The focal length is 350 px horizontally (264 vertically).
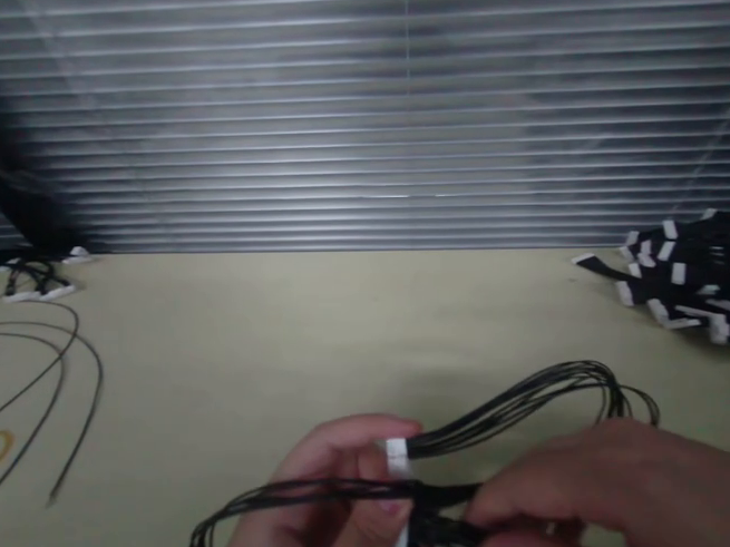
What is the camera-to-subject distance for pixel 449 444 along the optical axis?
0.526ft

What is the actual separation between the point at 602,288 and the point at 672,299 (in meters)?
0.062

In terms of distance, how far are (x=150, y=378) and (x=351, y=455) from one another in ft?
0.720

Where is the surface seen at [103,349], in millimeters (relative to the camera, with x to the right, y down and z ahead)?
(-240, 91, 354)

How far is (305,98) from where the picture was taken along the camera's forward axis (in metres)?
0.442

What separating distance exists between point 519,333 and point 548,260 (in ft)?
0.580

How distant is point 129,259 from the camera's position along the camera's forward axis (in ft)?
1.726

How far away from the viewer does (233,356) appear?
33.1 cm

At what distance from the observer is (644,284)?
1.182ft

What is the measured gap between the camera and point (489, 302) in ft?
1.227

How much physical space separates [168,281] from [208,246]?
0.380 feet

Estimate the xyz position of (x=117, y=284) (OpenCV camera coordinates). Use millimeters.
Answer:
(-298, 15, 452)

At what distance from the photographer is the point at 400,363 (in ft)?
1.002

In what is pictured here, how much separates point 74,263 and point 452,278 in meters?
0.504

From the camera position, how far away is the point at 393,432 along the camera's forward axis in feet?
0.531

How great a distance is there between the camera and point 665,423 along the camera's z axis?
24.3 centimetres

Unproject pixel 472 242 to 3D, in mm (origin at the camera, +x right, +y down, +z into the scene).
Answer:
(155, -60, 490)
